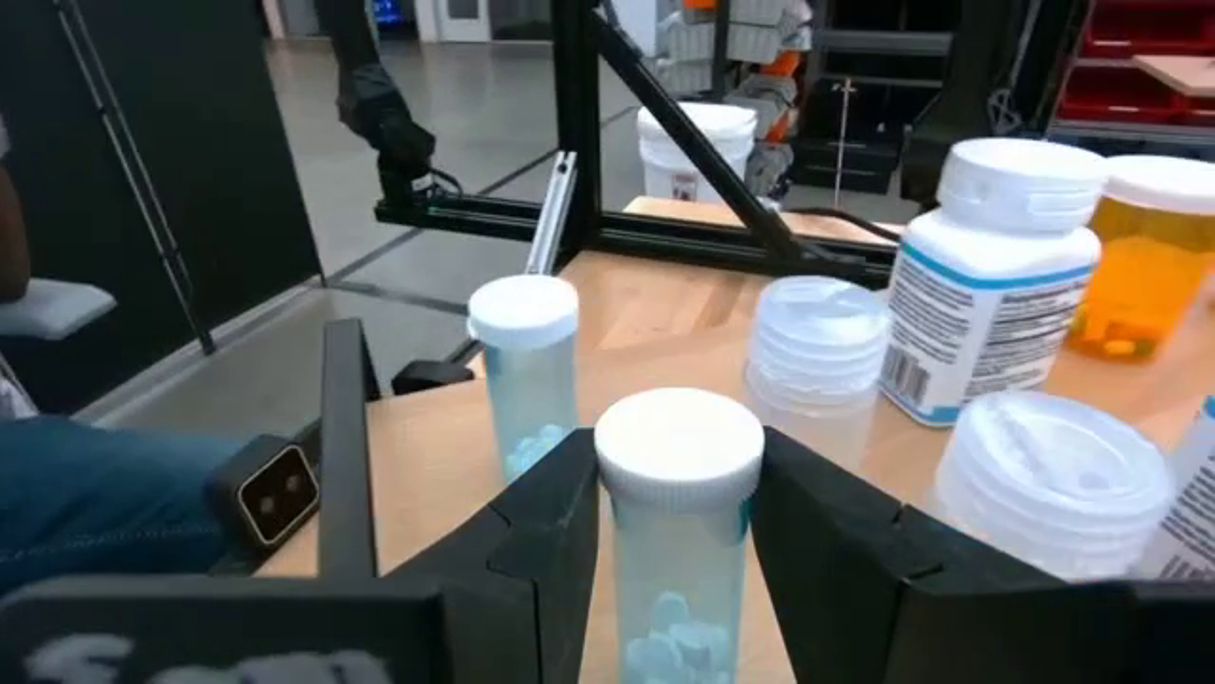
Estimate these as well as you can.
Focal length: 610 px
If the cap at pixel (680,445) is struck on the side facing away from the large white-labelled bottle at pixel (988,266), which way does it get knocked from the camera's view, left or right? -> right
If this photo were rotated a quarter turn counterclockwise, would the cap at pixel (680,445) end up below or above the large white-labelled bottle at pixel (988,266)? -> below
